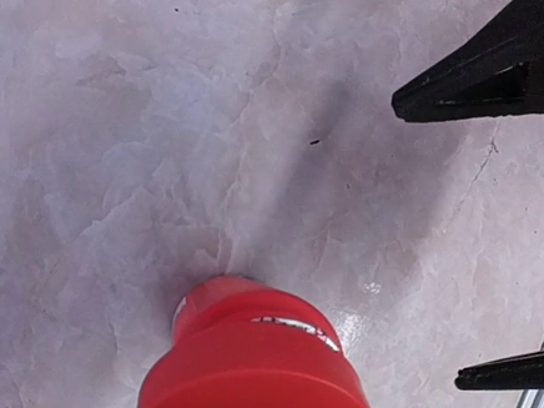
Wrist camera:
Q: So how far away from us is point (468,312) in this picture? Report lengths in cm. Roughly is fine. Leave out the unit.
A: 24
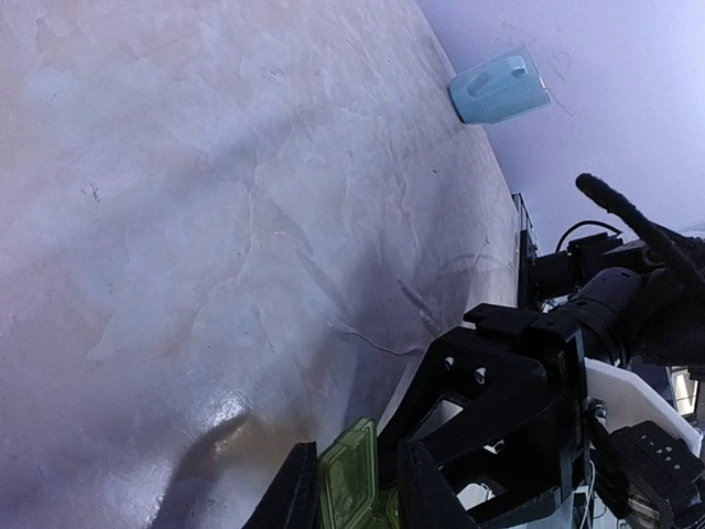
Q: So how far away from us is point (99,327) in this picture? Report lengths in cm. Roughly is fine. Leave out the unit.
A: 8
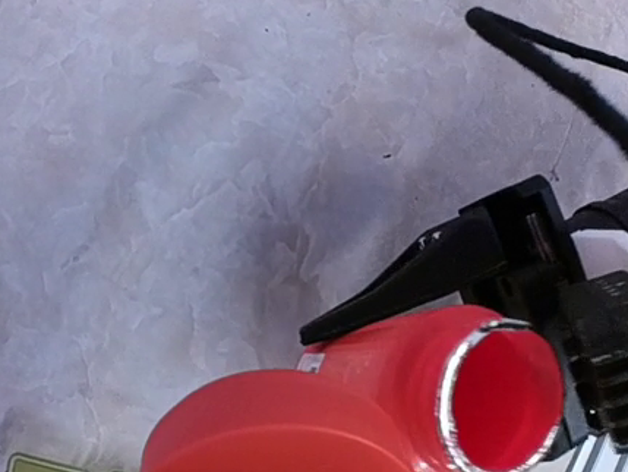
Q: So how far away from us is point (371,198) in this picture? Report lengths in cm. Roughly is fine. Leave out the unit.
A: 28
